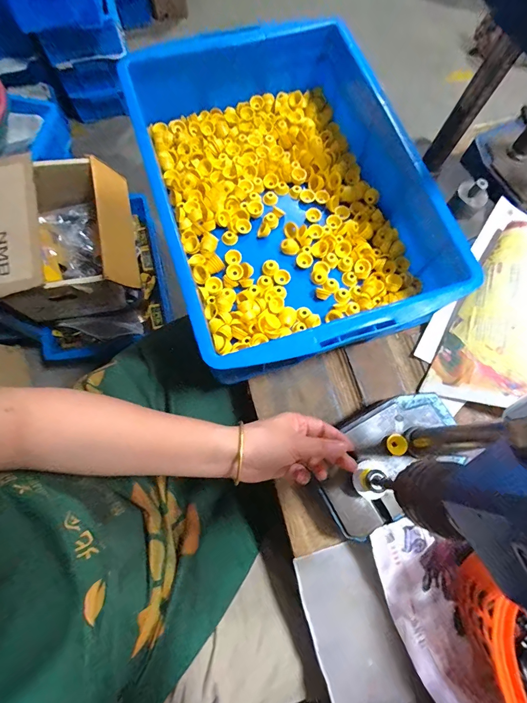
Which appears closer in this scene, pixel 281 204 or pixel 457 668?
pixel 457 668

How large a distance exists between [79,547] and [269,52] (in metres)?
0.719

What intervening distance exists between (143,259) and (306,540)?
875mm

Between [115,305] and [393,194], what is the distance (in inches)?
27.74

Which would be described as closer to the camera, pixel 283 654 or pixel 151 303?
pixel 283 654

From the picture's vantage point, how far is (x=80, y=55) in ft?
3.433

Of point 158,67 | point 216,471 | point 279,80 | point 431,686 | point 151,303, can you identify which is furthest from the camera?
point 151,303

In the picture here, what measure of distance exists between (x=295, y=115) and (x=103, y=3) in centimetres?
88.0

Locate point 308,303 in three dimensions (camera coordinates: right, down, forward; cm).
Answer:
(6.7, -7.2, 51.4)

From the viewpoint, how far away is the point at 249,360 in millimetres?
378

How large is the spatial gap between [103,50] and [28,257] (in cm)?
83.4

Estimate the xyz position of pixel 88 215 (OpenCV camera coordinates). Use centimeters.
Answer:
(-43.5, -33.7, 85.5)

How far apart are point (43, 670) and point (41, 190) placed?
94.3 centimetres

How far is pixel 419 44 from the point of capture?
4.004 feet

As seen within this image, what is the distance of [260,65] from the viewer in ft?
1.860

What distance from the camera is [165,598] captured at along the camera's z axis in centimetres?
37.0

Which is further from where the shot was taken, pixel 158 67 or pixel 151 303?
pixel 151 303

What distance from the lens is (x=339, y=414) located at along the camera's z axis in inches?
19.03

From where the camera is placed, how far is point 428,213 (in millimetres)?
460

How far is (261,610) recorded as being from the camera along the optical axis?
453 millimetres

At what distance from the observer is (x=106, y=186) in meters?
0.846

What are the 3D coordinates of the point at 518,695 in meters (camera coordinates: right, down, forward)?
(0.217, 0.292, 0.293)

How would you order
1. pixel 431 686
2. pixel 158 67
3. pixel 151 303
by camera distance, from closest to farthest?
pixel 431 686
pixel 158 67
pixel 151 303
